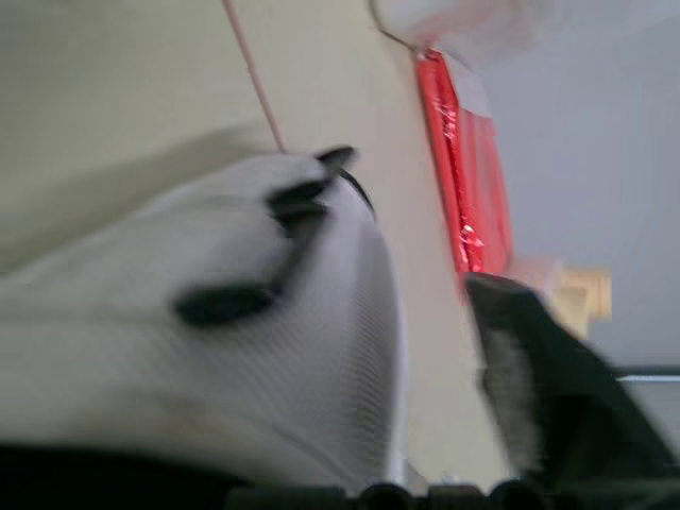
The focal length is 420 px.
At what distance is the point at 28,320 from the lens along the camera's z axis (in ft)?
0.242

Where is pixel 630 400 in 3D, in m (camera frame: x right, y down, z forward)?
(0.047, 0.023, 0.067)

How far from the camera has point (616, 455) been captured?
62 millimetres

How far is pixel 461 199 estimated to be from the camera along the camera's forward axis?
0.358 meters

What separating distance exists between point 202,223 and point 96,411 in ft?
0.165

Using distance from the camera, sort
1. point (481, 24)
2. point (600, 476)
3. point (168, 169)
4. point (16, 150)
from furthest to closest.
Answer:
point (481, 24) → point (168, 169) → point (16, 150) → point (600, 476)

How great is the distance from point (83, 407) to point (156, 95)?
0.275 feet

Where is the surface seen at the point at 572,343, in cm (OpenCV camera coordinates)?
(4.1, 1.5, 7.4)

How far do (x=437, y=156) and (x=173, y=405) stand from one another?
32.2 cm

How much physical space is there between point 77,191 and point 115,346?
40 mm

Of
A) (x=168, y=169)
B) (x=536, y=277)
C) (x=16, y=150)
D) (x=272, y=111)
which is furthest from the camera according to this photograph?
(x=536, y=277)

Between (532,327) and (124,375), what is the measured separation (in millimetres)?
73

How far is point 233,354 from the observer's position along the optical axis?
81mm

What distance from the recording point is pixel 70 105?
9.2 centimetres

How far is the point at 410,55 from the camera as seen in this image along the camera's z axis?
12.95 inches

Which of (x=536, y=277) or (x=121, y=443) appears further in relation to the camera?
(x=536, y=277)

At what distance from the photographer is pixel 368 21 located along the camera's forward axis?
0.874ft

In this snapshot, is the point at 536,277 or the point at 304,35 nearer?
the point at 304,35

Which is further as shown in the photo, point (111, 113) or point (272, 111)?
point (272, 111)

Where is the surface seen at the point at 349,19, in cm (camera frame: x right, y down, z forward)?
(0.5, -14.1, 24.1)

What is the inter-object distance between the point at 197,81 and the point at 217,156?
0.023m

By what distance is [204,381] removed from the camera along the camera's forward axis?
7.5 centimetres

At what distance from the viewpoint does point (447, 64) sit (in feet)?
1.127
